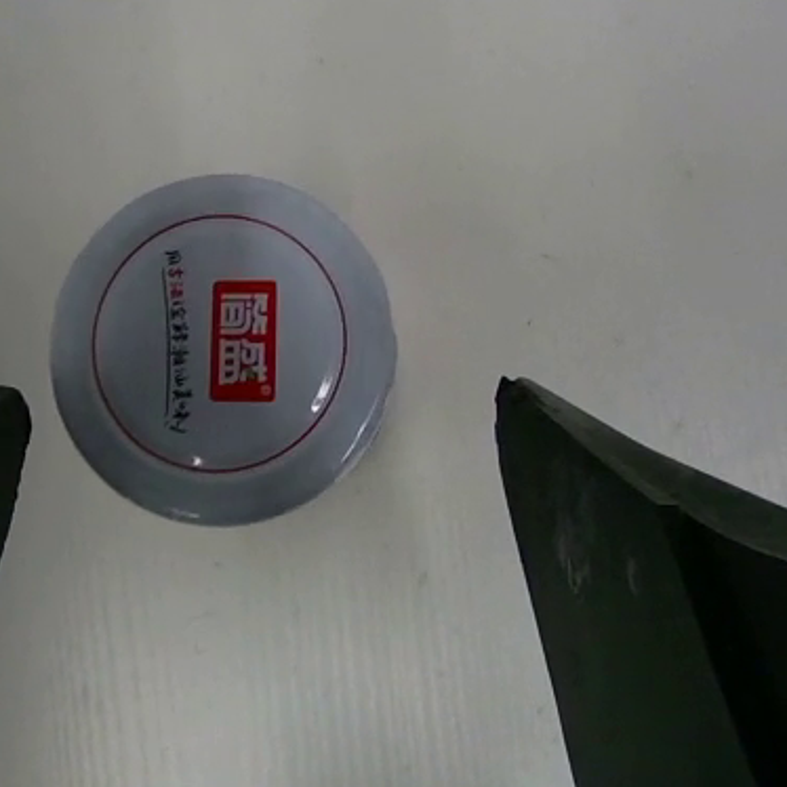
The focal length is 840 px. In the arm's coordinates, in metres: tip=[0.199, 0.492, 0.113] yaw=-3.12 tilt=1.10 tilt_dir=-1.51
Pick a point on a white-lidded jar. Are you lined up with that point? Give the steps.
White-lidded jar: at (222, 348)
Going straight down, the gripper lands at: (259, 401)
Gap right in the picture ≈ -0.005 m
Gap up in the picture ≈ 0.007 m
Picture right, in the arm's axes = (cos(yaw), sin(yaw)) = (cos(-3.12), sin(-3.12)) = (-1.000, -0.022)
Picture up, in the arm's axes = (-sin(yaw), cos(yaw)) = (0.022, -1.000)
Move = gap right * picture right + gap up * picture up = -0.005 * (-1.000, -0.022) + 0.007 * (0.022, -1.000) = (0.005, -0.007) m
New position = tip + move = (0.199, 0.492) + (0.005, -0.007) = (0.204, 0.485) m
Length of the move = sqrt(0.005^2 + (-0.007)^2) = 0.009 m
Lined up (within 0.02 m)? 0.009 < 0.02, so yes
